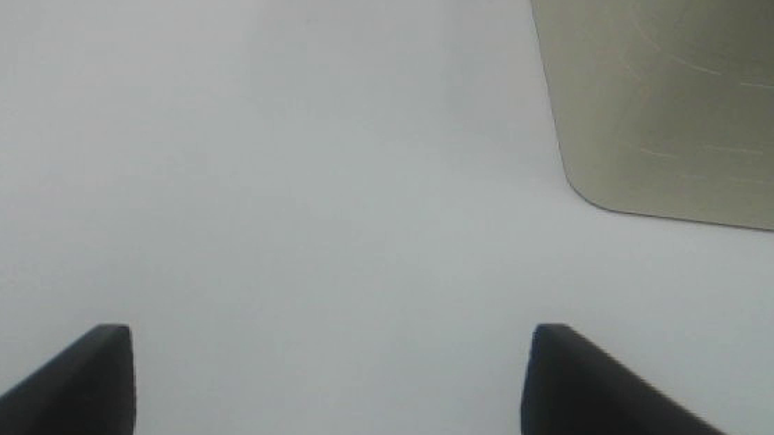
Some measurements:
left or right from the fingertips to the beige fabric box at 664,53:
Right
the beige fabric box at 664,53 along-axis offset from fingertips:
8.6 inches
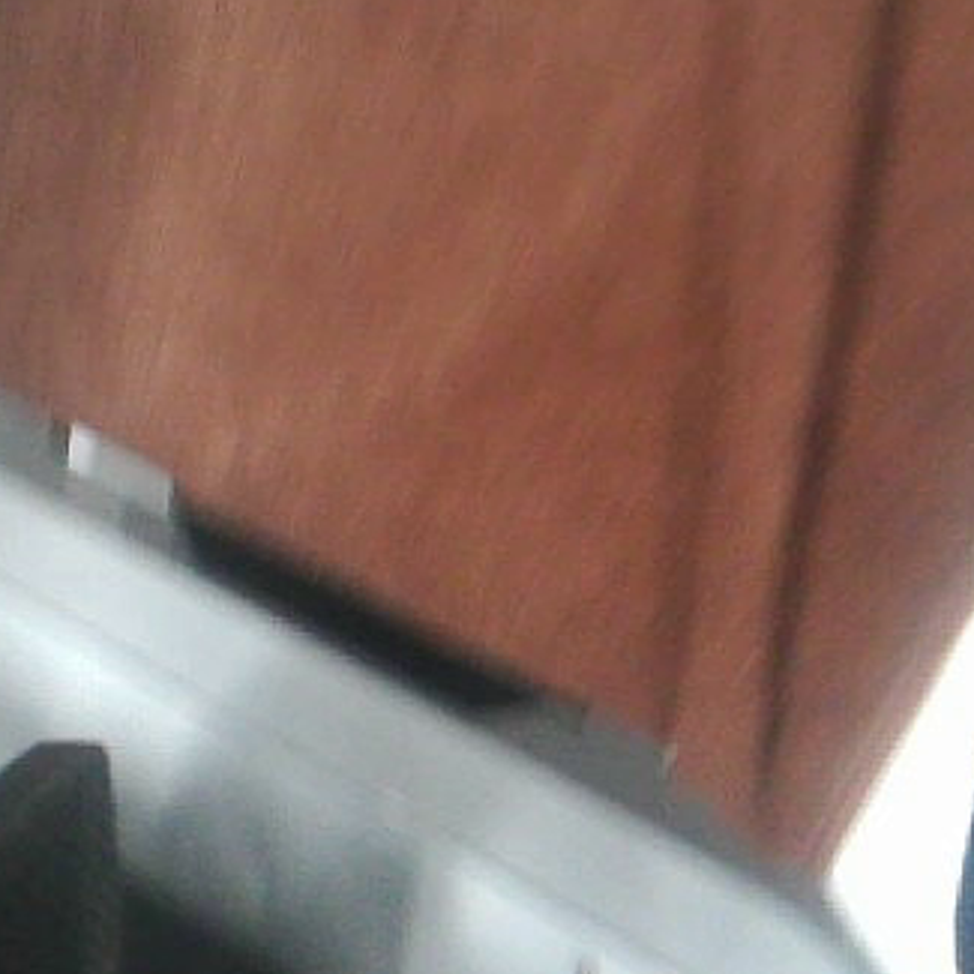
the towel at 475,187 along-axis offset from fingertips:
3.5 inches
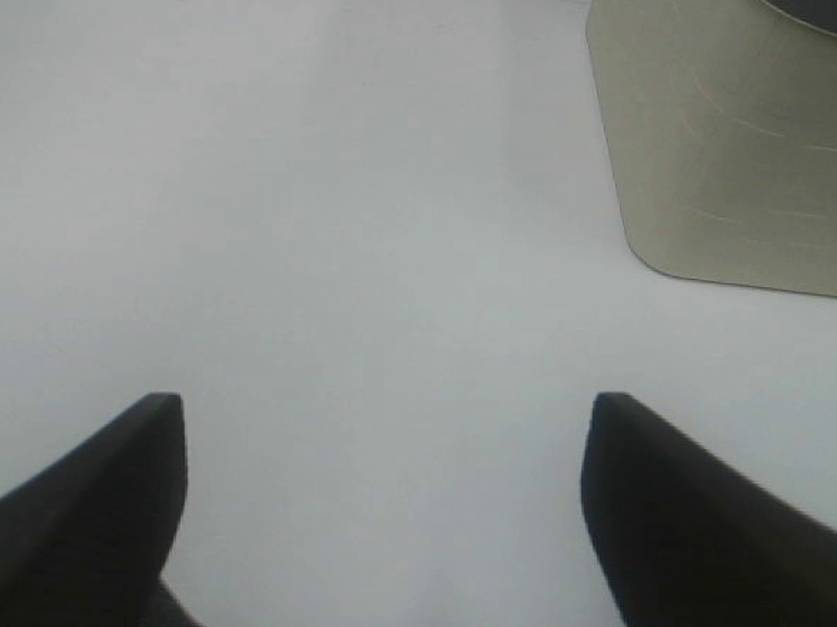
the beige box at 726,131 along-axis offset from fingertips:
8.7 inches
